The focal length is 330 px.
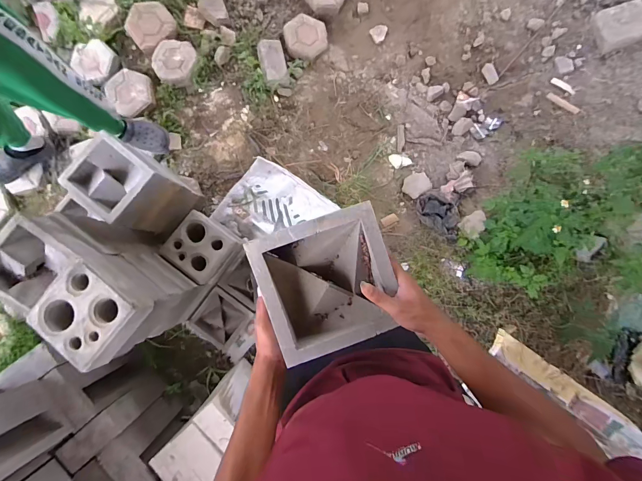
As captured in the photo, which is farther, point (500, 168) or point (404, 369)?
point (500, 168)

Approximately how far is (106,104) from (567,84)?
6.723ft

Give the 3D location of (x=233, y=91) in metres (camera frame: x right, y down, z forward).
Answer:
(-0.394, -0.671, 1.500)

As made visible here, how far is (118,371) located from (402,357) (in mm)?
1091

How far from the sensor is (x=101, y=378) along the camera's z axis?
1.14 meters

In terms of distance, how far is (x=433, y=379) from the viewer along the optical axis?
1.818 ft

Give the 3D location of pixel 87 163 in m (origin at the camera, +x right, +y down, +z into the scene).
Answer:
(-0.692, -0.227, 0.984)

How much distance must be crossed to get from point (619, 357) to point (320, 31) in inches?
75.98

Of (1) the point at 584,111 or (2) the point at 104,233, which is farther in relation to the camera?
(1) the point at 584,111

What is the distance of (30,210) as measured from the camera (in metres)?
1.44

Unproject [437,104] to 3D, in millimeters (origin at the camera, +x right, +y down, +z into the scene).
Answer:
(570, -669, 1632)

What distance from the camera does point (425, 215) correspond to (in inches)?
59.06

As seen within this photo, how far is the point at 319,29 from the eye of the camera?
5.036 ft

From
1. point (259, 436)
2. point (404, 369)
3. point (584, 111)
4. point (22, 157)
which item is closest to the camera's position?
point (259, 436)

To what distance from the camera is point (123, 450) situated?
1.07 metres

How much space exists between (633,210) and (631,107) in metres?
0.61

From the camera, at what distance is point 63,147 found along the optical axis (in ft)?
4.85

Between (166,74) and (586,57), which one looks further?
(586,57)

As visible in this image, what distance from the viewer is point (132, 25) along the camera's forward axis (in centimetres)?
147.1

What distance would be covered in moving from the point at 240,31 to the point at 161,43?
0.35 meters

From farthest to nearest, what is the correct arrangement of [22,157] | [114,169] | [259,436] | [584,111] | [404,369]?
[584,111]
[22,157]
[114,169]
[404,369]
[259,436]

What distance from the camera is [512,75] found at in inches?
65.62

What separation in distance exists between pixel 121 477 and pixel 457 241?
1484mm
